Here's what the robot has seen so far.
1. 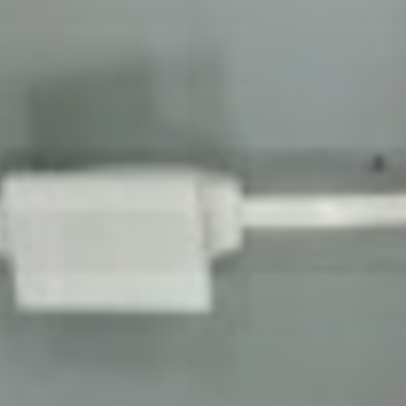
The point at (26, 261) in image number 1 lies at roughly 26 cm from the camera.
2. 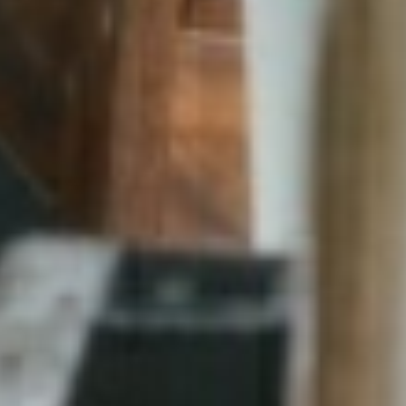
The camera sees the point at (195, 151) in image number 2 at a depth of 40 cm.
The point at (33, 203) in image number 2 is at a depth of 67 cm.
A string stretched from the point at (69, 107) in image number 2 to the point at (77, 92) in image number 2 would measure 3 cm.
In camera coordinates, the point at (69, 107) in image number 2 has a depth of 35 cm.
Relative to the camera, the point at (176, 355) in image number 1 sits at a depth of 29 cm.
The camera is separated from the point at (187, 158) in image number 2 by 40 cm.
